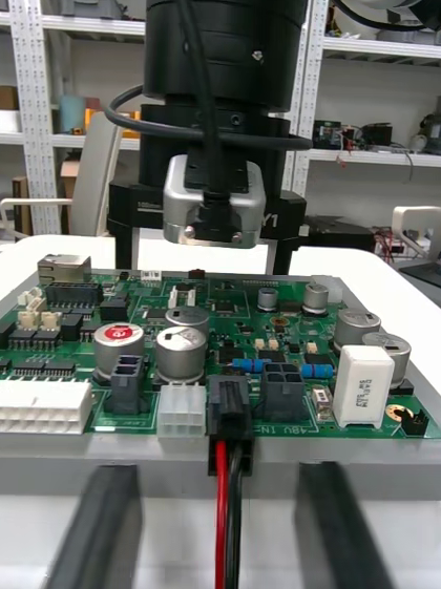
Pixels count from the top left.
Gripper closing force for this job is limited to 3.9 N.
How much is the distance from the white connector seen at column 180, row 415 to the spot at column 260, row 437? (in m) Use a full sentence.
Answer: The spot at column 260, row 437 lies at a distance from the white connector seen at column 180, row 415 of about 0.026m.
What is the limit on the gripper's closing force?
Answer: 3.9 N
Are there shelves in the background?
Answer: Yes
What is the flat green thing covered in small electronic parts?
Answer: A circuit board
checking depth order, the spot at column 402, row 267 or the spot at column 195, row 394 nearer the camera? Use a full sentence.
Answer: Out of the spot at column 402, row 267 and the spot at column 195, row 394, closest to the camera is the spot at column 195, row 394.
Which is nearer to us in this shot, the spot at column 153, row 174 or the white connector seen at column 180, row 415? Use a full sentence.
Answer: Of the spot at column 153, row 174 and the white connector seen at column 180, row 415, nearest the camera position is the white connector seen at column 180, row 415.
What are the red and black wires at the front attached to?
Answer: A black connector at the board's front edge
